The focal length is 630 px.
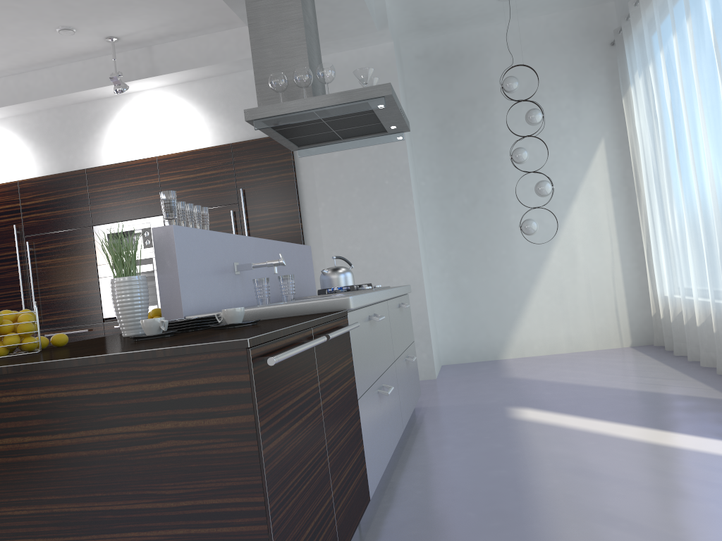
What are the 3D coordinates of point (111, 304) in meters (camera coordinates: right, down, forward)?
(-2.54, 0.35, 6.38)

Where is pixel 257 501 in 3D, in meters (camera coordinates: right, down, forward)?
(-0.24, 0.53, 1.44)

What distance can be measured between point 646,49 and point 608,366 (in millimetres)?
2727

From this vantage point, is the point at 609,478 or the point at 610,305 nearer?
the point at 609,478

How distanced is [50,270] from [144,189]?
1.35 meters

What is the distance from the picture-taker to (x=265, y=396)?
59.0 inches

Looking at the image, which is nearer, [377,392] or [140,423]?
[140,423]

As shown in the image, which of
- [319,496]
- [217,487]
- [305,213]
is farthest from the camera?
[305,213]

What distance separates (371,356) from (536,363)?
358 cm

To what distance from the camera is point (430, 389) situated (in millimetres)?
5329

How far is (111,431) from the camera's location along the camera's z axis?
4.94 ft

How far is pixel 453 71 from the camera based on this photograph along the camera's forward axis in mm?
6657

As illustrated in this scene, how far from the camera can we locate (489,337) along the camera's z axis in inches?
259

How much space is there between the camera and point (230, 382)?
1449 mm

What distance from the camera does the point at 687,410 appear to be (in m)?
3.61

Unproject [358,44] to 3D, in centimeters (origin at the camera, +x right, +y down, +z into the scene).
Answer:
(-2, -212, 587)

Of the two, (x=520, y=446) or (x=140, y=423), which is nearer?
(x=140, y=423)

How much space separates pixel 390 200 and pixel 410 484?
3431mm

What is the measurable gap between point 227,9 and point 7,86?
259cm

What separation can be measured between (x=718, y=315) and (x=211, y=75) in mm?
4913

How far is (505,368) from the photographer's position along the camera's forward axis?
5.96m

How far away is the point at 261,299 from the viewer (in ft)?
8.72

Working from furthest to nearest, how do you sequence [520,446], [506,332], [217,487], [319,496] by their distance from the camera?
[506,332]
[520,446]
[319,496]
[217,487]
